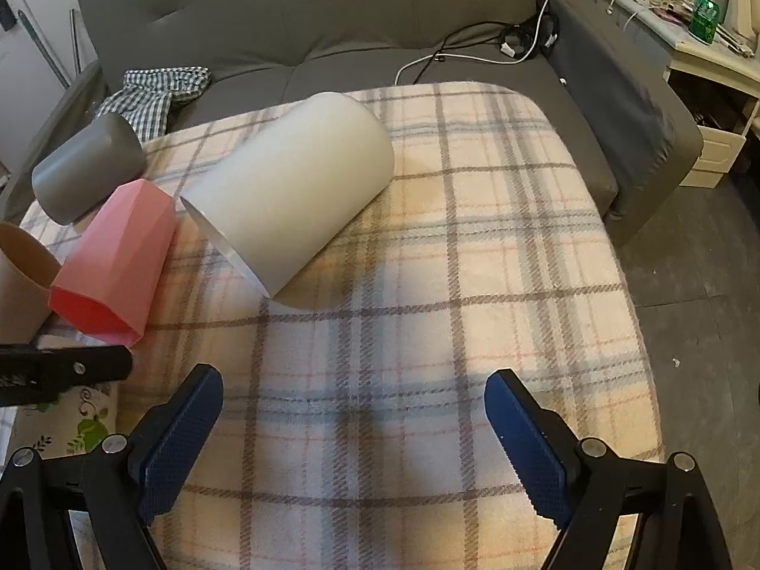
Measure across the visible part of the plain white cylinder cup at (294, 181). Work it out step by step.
True size ≈ 6.4 cm
Edges: (251, 137), (341, 229)
Size in the image = sqrt((341 - 251)^2 + (229 - 137)^2) = 129 px
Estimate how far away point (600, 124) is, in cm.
48.3
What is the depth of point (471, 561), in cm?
11.0
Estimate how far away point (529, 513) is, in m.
0.12
